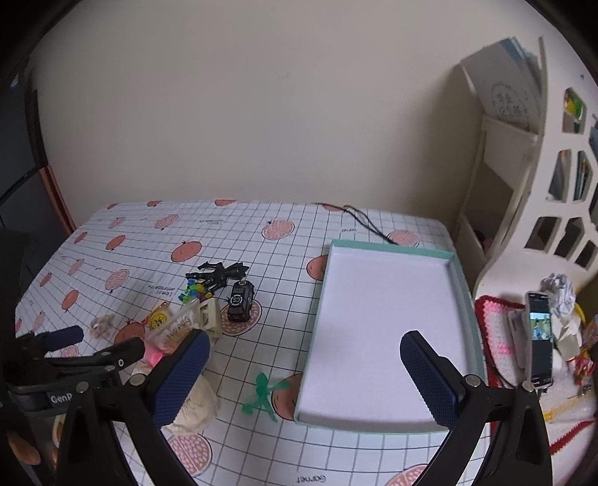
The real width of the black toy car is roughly 3.3 cm.
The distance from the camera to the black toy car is 31.5 cm.
